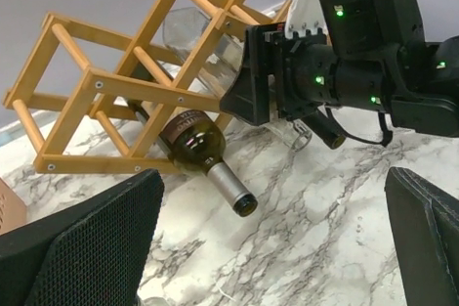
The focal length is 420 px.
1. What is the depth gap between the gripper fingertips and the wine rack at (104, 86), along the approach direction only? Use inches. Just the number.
8.6
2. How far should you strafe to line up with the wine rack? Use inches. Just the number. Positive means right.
-7.0
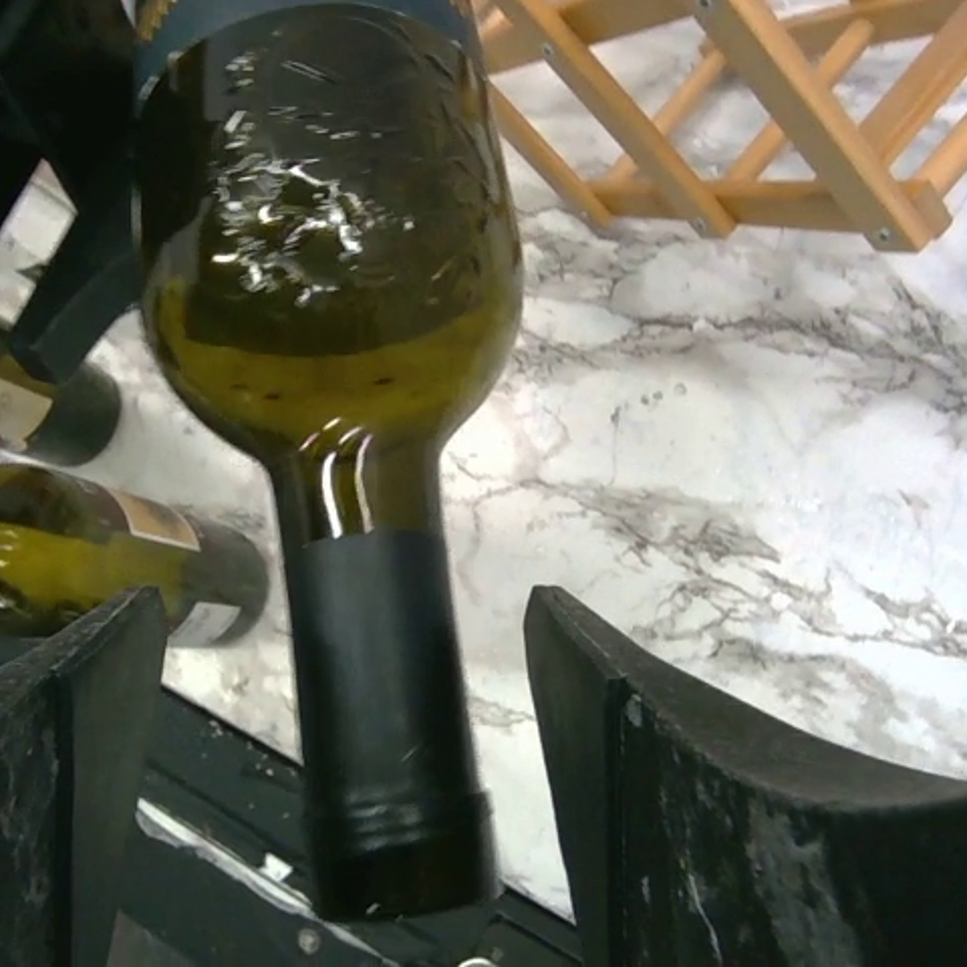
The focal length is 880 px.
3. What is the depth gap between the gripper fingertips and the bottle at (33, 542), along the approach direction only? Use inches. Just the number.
5.0
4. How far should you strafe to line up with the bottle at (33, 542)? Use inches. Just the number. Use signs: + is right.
-5.2
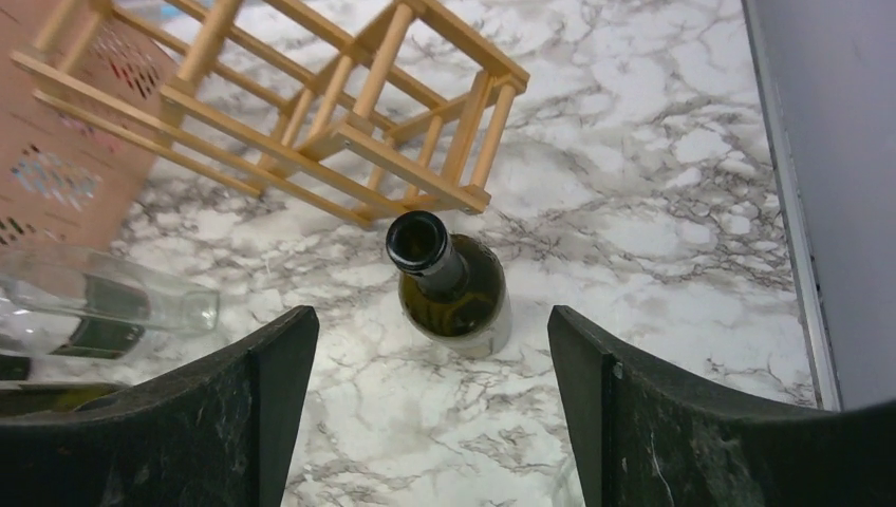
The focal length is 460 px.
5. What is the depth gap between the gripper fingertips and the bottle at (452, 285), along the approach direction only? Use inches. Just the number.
3.0
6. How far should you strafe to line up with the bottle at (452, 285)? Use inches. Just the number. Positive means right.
0.3
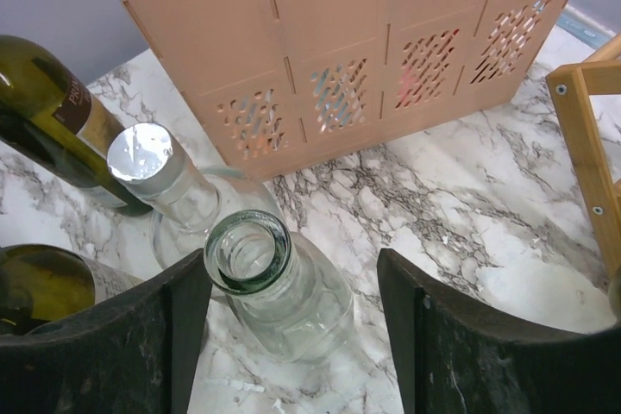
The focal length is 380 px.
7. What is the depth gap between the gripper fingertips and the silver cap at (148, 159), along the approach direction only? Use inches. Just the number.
1.8
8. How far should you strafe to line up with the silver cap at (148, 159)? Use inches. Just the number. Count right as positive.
-2.7
